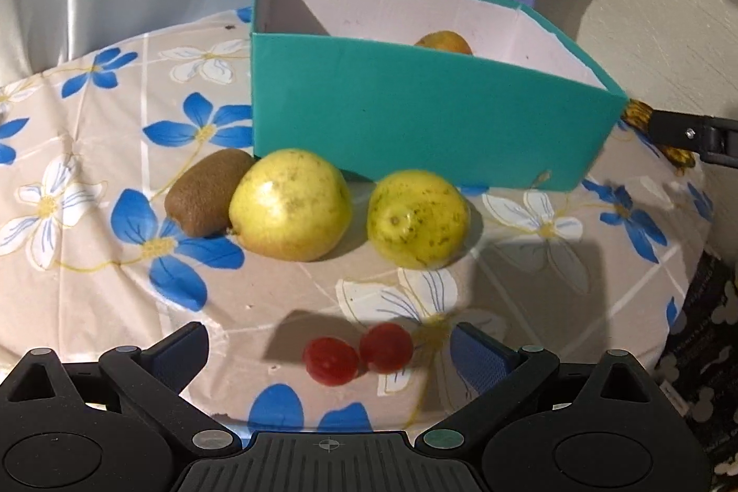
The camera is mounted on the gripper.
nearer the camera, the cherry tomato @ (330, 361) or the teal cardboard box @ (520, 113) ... The cherry tomato.
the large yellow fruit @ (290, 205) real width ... 64 mm.
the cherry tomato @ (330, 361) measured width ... 26 mm.
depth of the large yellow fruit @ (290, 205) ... 198 mm.
